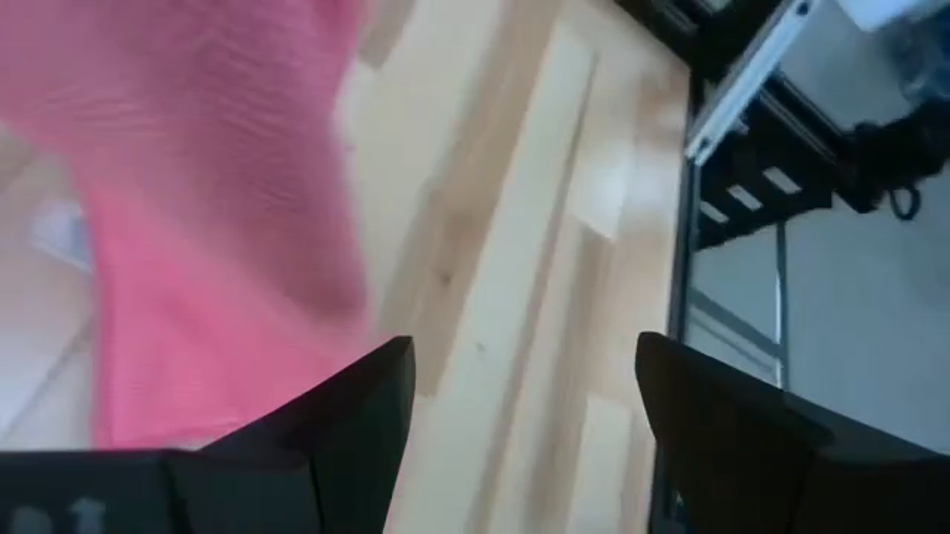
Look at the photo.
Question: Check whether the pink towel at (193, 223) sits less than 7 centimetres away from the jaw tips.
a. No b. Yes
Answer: a

